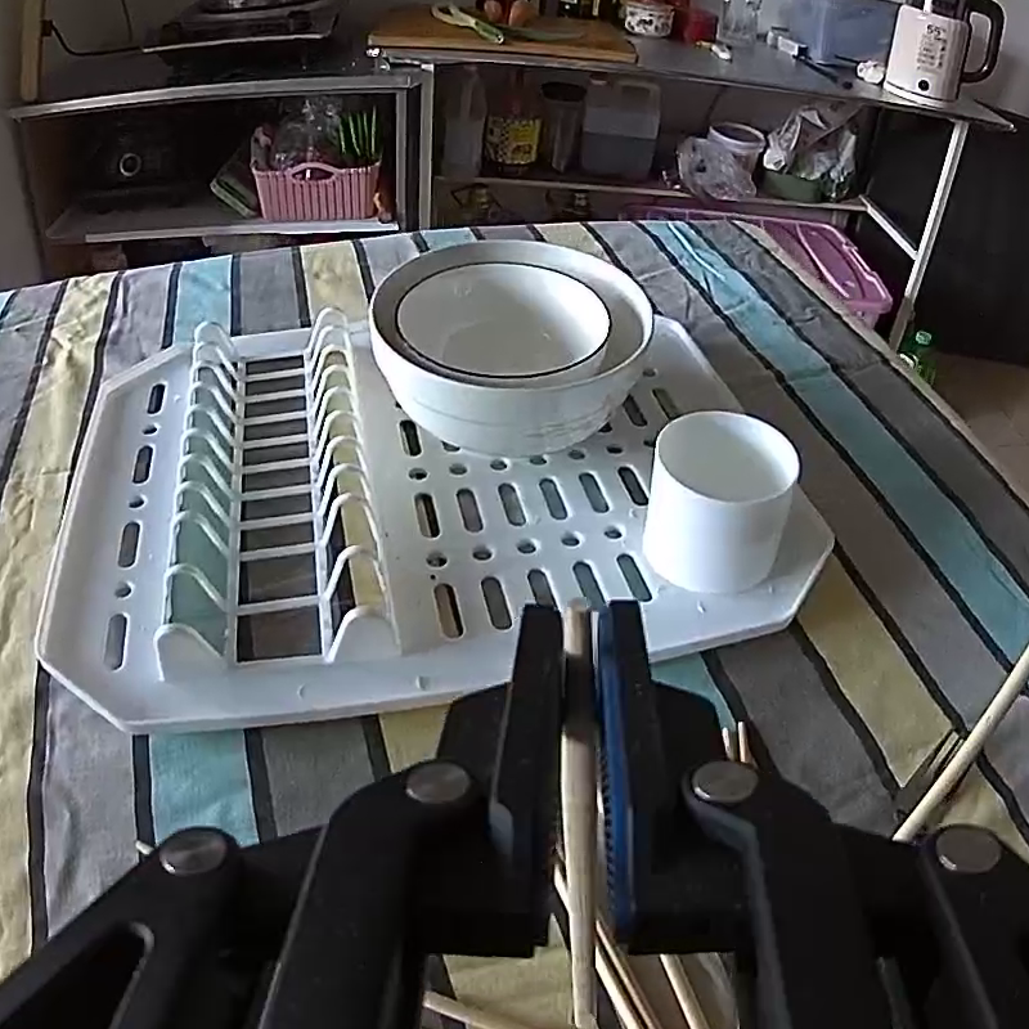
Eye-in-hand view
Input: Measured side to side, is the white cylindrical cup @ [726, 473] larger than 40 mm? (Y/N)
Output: Y
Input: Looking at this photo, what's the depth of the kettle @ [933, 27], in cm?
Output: 119.4 cm
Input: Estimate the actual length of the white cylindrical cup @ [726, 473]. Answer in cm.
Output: 8.9 cm
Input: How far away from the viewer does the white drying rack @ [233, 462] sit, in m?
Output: 0.412 m
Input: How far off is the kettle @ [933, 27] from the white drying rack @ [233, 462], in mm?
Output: 1359 mm
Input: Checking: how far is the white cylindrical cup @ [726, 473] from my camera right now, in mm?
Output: 378 mm
